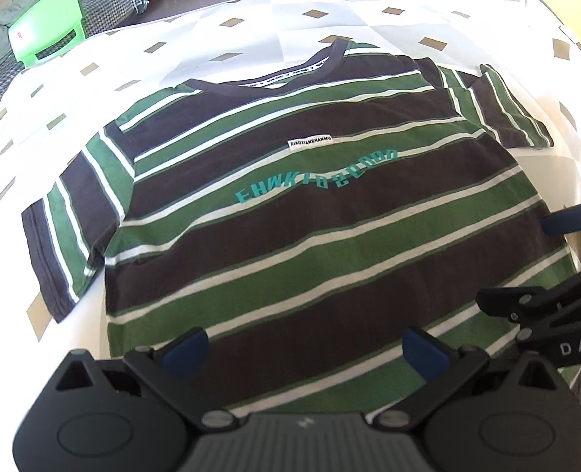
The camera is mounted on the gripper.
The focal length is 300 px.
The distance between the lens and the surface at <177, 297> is 0.18m.
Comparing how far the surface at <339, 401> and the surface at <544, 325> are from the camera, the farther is the surface at <339, 401>.
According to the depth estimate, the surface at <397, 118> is 0.25m from the camera.
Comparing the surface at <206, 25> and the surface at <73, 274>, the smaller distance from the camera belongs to the surface at <73, 274>.
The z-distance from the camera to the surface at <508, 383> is 0.06m.
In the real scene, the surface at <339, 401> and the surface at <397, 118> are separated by 0.24m, point to point.
